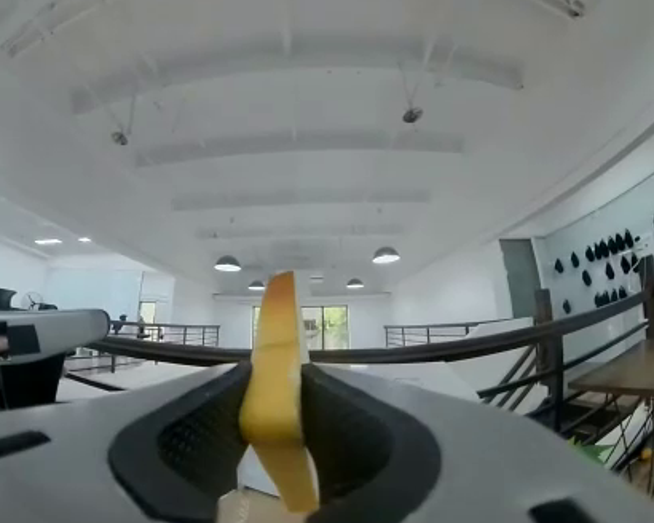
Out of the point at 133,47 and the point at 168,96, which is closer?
the point at 133,47

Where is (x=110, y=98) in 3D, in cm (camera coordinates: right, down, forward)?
(-240.9, -191.2, 170.3)

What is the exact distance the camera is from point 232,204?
4344 mm

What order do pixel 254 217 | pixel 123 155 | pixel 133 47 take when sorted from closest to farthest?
1. pixel 133 47
2. pixel 123 155
3. pixel 254 217

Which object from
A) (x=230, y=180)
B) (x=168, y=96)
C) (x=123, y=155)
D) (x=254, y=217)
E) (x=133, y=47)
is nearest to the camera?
(x=133, y=47)

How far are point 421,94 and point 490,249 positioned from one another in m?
2.783

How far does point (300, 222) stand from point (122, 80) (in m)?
4.309

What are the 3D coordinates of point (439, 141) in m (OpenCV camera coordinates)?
(1.832, -1.843, 3.486)

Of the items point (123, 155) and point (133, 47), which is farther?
point (123, 155)

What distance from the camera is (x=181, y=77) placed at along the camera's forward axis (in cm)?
181.5

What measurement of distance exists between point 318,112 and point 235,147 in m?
1.343

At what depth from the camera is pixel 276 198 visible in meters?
4.483

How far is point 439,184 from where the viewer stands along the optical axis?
4539 millimetres

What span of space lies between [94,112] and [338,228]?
511.2 centimetres

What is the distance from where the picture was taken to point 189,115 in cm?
246.5

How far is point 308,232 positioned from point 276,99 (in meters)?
3.356

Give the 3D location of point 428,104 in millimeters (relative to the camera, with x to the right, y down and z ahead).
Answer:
(1410, -2012, 2782)

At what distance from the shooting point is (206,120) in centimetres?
262.2

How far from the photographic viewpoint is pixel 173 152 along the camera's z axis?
9.867ft

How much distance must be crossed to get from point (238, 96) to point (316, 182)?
7.080ft

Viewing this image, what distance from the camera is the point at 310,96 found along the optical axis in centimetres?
255.5

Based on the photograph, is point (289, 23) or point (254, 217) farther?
point (254, 217)

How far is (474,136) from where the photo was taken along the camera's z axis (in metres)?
3.369
